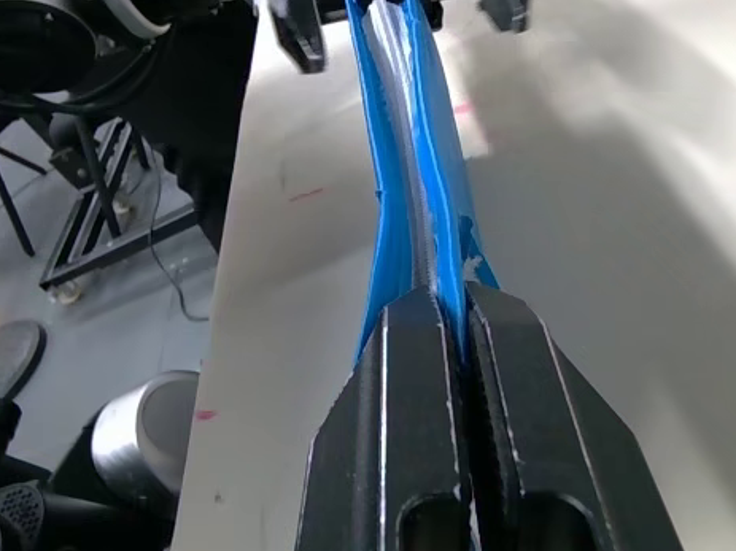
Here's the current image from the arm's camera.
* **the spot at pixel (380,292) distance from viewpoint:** 107 millimetres
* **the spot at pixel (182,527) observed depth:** 191 millimetres
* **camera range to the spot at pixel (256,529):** 179 millimetres
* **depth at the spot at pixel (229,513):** 187 millimetres
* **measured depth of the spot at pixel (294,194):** 286 millimetres
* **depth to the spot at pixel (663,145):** 199 millimetres
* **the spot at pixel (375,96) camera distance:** 154 millimetres
